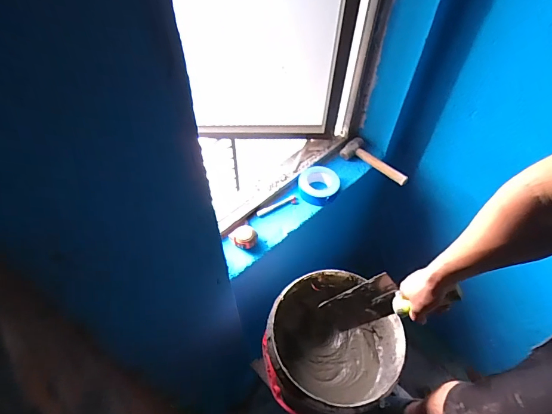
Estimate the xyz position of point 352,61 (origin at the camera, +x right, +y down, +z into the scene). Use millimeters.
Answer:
(249, -476, 1166)

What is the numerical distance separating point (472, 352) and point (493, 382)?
1187 mm

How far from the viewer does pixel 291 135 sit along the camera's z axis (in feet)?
4.308

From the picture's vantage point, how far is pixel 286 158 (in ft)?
4.265

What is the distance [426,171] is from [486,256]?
787mm

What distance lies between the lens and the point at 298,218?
3.740 feet

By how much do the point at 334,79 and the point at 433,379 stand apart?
1481 millimetres

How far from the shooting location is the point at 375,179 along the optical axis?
4.001 feet

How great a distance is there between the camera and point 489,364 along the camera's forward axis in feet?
4.738

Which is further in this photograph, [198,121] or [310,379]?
[198,121]

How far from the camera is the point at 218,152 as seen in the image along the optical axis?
2015 mm

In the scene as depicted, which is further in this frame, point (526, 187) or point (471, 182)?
point (471, 182)

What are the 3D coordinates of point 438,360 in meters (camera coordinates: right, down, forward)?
(0.776, 0.731, 1.701)

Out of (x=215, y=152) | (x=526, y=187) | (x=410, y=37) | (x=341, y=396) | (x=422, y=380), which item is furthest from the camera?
(x=215, y=152)

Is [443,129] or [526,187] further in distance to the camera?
[443,129]

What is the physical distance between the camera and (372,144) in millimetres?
1275

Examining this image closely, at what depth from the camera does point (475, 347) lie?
1.536 metres

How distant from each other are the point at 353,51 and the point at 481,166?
564mm

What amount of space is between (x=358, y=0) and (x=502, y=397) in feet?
3.352

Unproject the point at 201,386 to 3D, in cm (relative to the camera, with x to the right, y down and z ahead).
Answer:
(-25.1, 60.5, 120.3)

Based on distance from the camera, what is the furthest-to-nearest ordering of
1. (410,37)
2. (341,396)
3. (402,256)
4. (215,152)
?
(215,152)
(402,256)
(410,37)
(341,396)

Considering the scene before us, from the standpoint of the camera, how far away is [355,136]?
131.7cm

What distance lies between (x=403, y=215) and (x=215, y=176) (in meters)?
1.184
